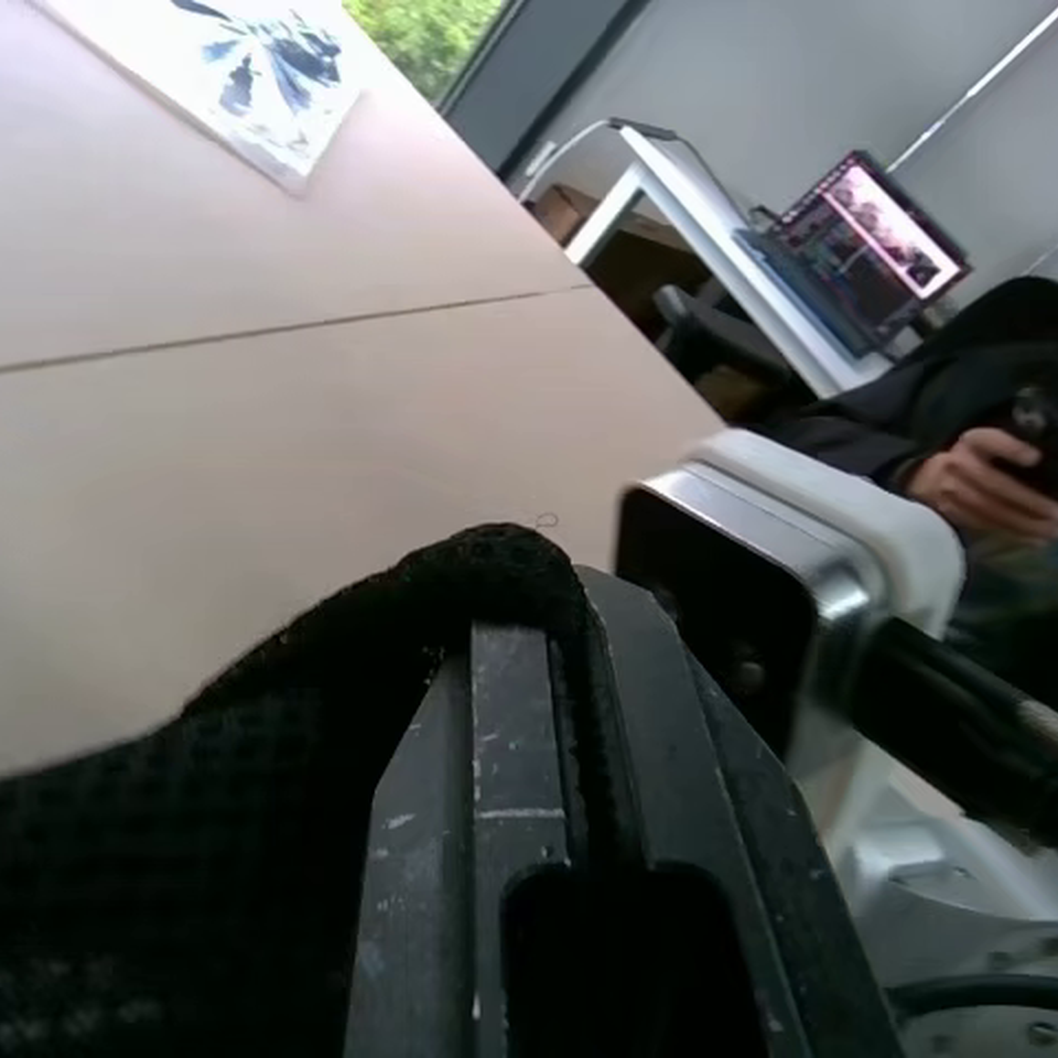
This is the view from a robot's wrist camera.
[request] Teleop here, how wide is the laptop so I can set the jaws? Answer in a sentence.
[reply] Edge to edge, the laptop spans 28.7 cm.
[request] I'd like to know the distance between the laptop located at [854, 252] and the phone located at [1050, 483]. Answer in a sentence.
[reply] The distance separating the laptop located at [854, 252] and the phone located at [1050, 483] is roughly 89.0 cm.
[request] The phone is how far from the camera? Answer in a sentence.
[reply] Relative to the camera, the phone sits at a depth of 72.5 cm.
